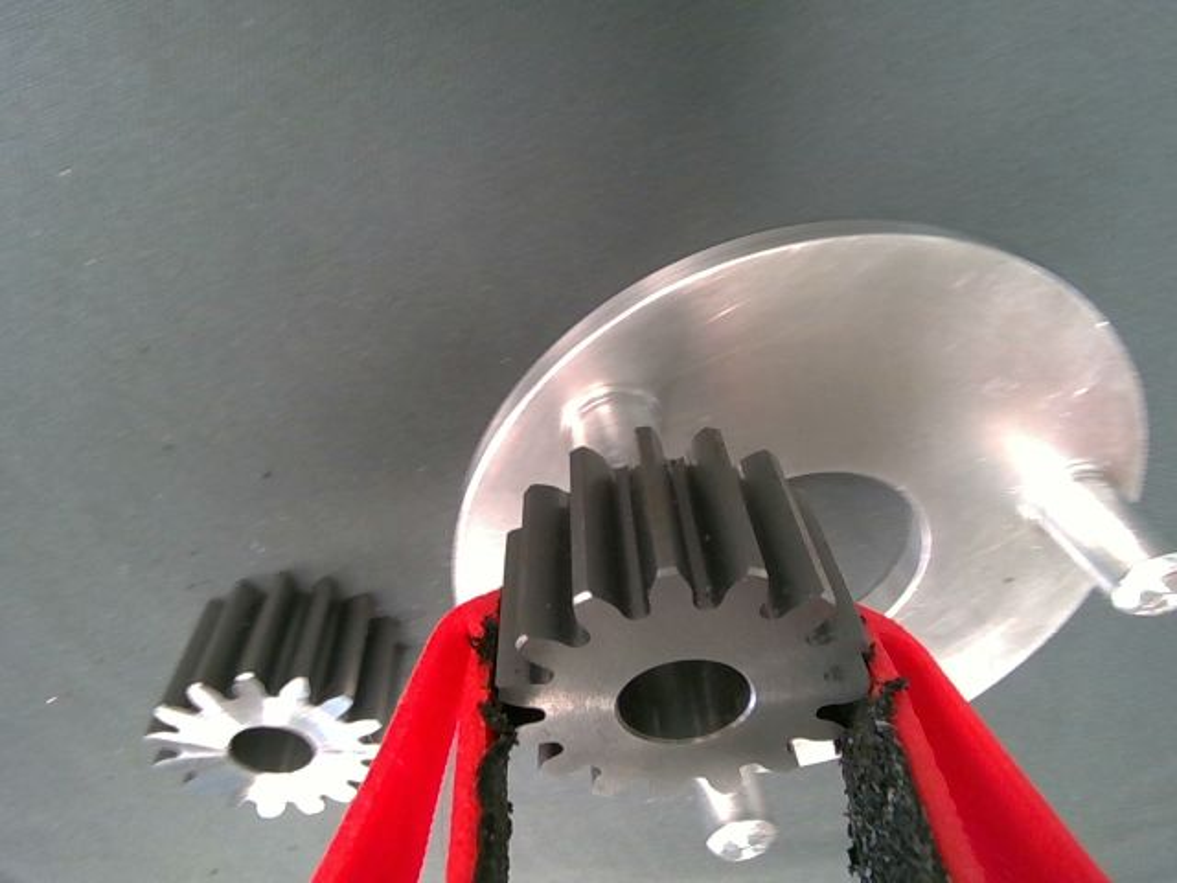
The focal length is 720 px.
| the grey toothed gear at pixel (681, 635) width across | 38 millimetres. |
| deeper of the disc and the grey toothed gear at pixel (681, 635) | The disc. |
